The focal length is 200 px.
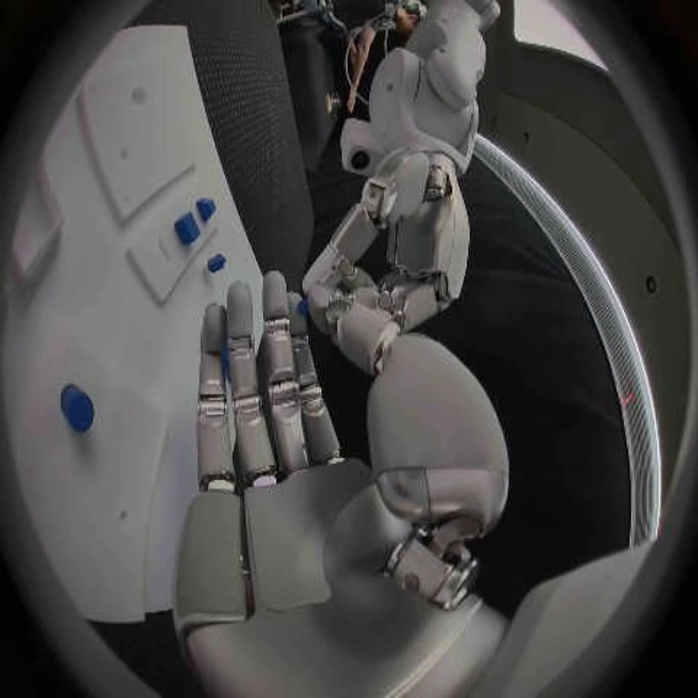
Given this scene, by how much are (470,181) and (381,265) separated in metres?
1.476

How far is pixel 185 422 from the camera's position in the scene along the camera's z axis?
0.151 m

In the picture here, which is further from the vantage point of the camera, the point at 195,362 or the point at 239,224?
the point at 239,224

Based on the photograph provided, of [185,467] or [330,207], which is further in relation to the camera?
[330,207]

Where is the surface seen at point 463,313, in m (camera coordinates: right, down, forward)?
(0.577, -0.135, 0.835)

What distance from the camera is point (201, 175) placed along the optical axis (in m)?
0.153

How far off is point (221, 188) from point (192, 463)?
26.7 centimetres

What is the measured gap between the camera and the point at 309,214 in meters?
0.604

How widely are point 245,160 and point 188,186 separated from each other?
5.76 inches

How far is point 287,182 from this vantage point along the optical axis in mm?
411

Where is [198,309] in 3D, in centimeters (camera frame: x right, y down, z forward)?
(-15.7, -3.4, 17.5)

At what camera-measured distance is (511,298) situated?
82.8 centimetres

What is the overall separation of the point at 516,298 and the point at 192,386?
1.330 m

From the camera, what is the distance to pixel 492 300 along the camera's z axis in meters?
0.842

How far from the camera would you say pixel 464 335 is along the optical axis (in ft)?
2.595

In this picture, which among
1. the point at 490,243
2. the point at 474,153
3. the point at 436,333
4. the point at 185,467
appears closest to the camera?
the point at 185,467

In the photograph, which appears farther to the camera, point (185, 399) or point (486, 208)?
point (486, 208)

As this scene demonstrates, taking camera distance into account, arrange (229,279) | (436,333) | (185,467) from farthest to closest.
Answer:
(436,333) → (229,279) → (185,467)

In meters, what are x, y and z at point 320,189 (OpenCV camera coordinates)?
(-0.197, -1.076, 1.441)

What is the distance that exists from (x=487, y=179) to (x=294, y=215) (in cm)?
222.4

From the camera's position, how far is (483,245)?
1016mm

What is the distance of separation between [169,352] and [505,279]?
1.374 metres

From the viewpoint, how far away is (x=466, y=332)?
79.5cm
